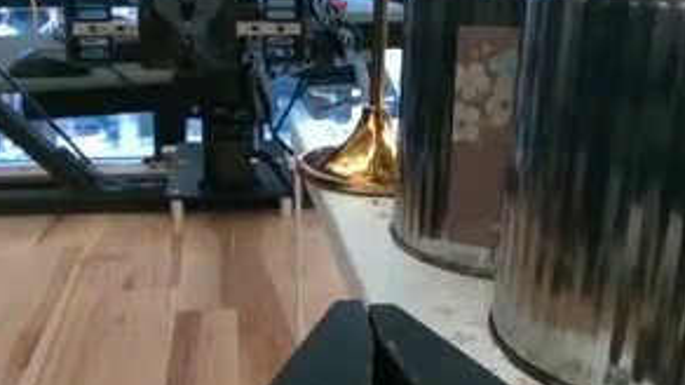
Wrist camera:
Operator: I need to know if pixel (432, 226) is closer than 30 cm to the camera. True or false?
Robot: True
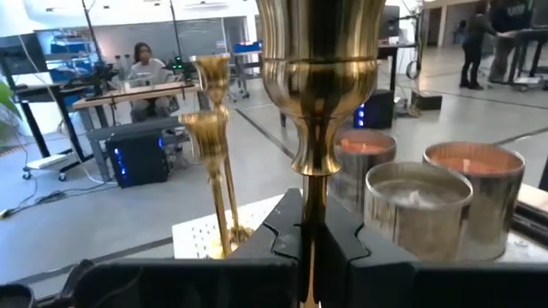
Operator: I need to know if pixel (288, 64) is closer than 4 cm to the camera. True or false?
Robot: False
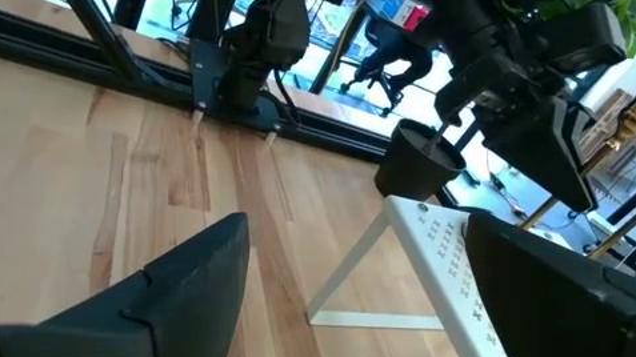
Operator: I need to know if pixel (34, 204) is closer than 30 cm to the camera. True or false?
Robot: False
